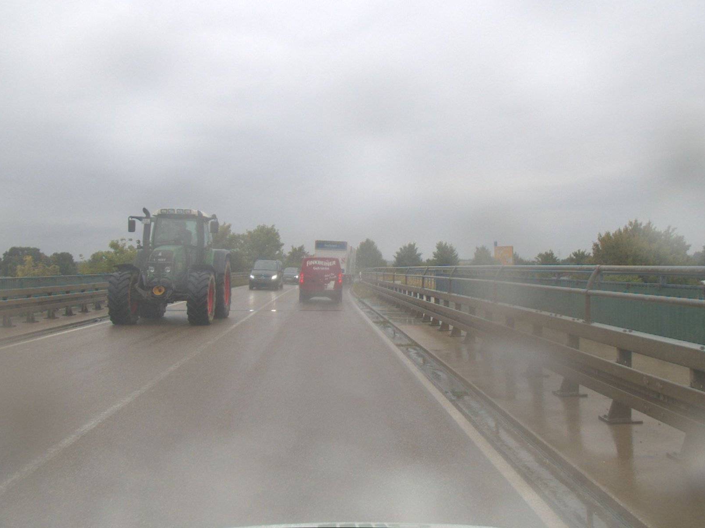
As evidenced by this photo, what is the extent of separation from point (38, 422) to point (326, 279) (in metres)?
22.7

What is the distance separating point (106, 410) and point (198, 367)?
3020 millimetres

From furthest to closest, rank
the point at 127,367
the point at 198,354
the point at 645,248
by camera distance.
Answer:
the point at 645,248, the point at 198,354, the point at 127,367

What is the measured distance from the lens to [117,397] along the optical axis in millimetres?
7882

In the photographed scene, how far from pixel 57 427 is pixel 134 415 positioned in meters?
0.79

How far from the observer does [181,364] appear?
10403 millimetres

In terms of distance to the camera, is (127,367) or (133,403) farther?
(127,367)

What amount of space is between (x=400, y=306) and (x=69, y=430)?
726 inches

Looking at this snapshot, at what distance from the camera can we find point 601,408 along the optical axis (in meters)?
7.15

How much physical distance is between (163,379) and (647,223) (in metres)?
71.2

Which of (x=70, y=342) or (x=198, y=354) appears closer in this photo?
(x=198, y=354)

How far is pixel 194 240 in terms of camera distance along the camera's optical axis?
67.9ft

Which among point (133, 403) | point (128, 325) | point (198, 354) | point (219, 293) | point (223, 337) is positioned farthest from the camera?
point (219, 293)

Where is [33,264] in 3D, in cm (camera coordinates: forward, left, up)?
(3153, 1429, -2)

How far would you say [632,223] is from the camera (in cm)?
7234

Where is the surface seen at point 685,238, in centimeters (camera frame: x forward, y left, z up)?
(7124, -3302, 243)

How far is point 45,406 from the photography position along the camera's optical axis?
7295 mm

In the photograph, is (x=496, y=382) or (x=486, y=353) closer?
(x=496, y=382)

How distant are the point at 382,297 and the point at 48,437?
26197 mm

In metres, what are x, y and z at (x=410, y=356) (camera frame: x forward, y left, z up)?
(12.11, -0.97, -1.50)

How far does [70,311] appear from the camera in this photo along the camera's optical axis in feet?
65.5

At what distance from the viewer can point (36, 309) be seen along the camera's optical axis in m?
16.8

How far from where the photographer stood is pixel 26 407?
7.22 m
